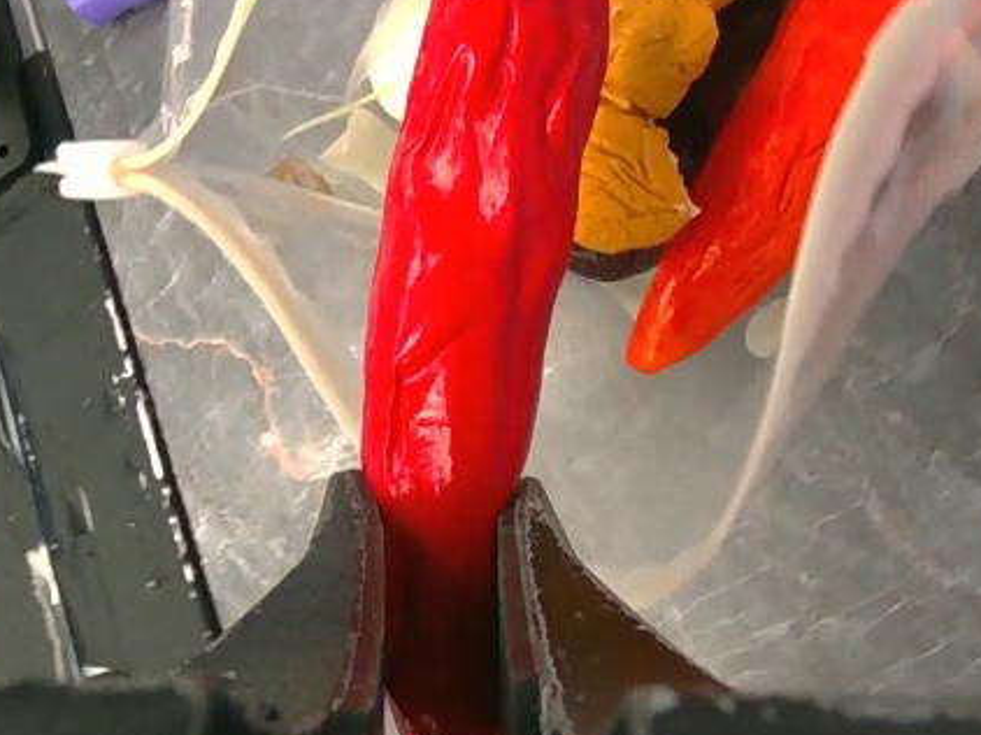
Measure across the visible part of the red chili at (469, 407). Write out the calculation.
Real span ≈ 2.1 cm
Edge pixels: (366, 395), (532, 415)
Span in pixels = √((532 - 366)² + (415 - 395)²) = 167 px
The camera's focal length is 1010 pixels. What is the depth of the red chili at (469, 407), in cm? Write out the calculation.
Depth = focal length × real span / span in pixels = 1010 × 2.1 / 167 = 12.7 cm
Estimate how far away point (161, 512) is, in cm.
38.3
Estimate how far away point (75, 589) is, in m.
0.393
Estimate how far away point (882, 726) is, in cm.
3.3
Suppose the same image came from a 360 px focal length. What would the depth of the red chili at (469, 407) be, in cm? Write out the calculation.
Depth = focal length × real span / span in pixels = 360 × 2.1 / 167 = 4.5 cm
